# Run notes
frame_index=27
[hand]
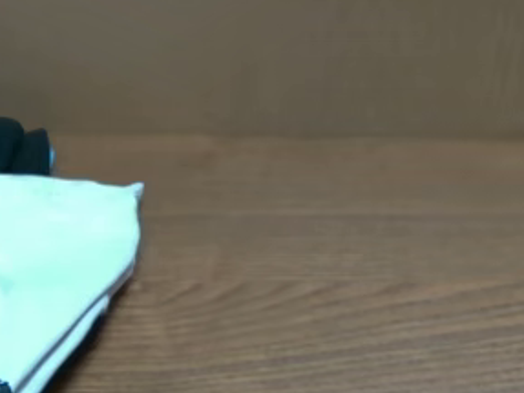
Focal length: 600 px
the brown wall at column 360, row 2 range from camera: 54.4cm
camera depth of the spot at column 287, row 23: 55.5cm
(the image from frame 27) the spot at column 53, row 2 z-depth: 55.3cm
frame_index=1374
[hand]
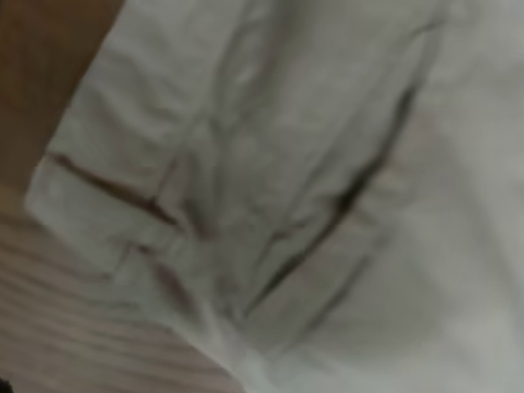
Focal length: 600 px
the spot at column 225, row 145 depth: 20.1cm
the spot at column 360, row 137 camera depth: 18.7cm
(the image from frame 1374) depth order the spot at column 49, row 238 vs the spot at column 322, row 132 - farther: the spot at column 49, row 238
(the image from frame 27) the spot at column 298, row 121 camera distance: 61.0cm
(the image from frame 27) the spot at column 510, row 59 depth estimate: 57.3cm
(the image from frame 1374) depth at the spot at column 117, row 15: 20.8cm
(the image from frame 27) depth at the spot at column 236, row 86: 59.2cm
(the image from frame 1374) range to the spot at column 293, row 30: 20.3cm
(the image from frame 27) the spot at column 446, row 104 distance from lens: 59.9cm
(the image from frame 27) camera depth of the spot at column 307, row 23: 55.5cm
